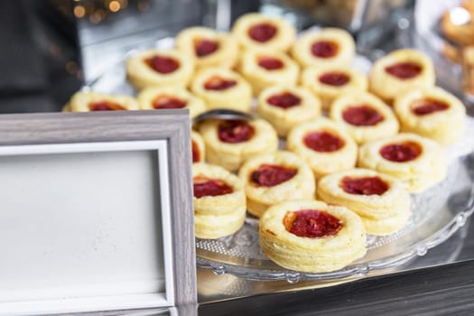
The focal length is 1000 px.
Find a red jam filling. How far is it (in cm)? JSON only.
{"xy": [311, 223], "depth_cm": 52.2}
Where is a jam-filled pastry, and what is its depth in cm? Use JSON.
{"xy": [311, 236], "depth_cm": 51.5}
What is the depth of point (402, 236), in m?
0.549
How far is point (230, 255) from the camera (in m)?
0.530
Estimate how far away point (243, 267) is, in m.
0.519
